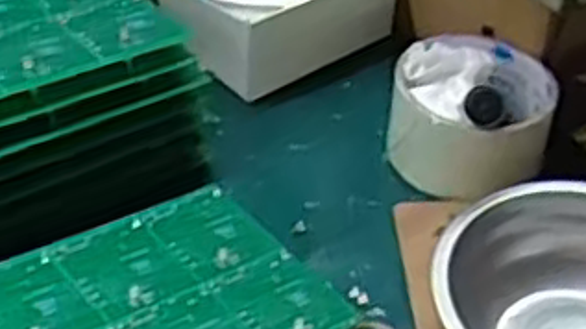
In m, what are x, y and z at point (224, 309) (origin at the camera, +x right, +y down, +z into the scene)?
(-0.029, 0.061, 0.467)

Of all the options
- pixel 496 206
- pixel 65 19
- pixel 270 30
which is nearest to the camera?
pixel 496 206

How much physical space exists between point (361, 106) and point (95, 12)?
6.14 inches

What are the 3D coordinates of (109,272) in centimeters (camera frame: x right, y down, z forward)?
(-7.7, 4.6, 47.2)

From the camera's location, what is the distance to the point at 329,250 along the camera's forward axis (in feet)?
1.68

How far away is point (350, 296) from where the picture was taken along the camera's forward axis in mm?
489

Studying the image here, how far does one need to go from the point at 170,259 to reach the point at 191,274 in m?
0.01

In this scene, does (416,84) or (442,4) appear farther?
(442,4)

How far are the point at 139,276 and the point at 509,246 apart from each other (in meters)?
0.16

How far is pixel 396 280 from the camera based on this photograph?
0.50m

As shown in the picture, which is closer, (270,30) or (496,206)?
(496,206)

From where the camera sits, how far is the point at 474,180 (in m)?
0.55

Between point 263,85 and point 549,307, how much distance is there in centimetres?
20.9

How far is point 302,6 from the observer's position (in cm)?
59.6

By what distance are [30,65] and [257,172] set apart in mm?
136

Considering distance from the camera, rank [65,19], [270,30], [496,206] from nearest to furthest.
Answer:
[496,206], [65,19], [270,30]

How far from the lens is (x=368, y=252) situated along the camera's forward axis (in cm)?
51.4

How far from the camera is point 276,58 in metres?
0.59

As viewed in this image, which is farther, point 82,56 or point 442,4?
point 442,4

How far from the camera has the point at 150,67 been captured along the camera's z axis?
1.675 feet

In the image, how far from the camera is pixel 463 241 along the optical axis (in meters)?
0.47

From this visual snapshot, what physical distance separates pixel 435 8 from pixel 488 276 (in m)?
0.21

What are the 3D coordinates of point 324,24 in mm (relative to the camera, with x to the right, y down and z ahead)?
(18, -79, 614)
